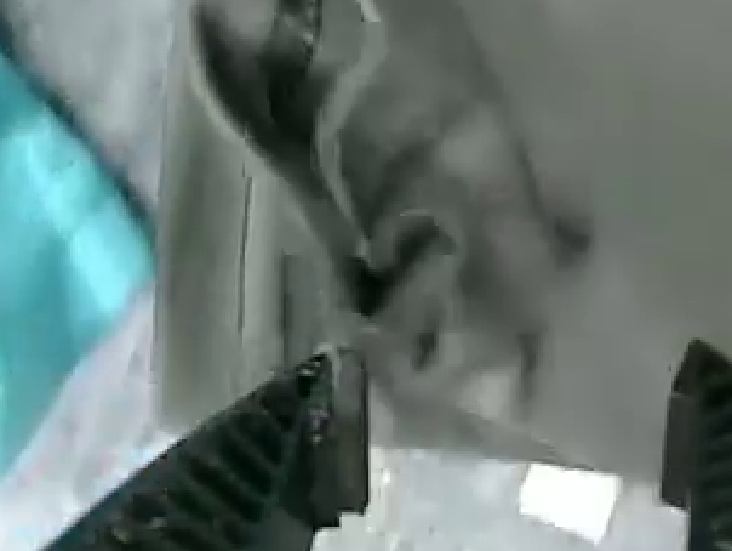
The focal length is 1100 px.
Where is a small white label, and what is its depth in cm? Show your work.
Location: (573, 503)
Edge pixels: (525, 478), (611, 513)
Apparent size = √((611 - 525)² + (513 - 478)²) = 93 px
Actual size ≈ 1.7 cm
Distance = focal length × actual size / apparent size = 1100 × 1.7 / 93 = 20.1 cm
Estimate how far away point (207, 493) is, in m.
0.104
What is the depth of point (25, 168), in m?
0.156
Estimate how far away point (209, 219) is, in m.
0.159
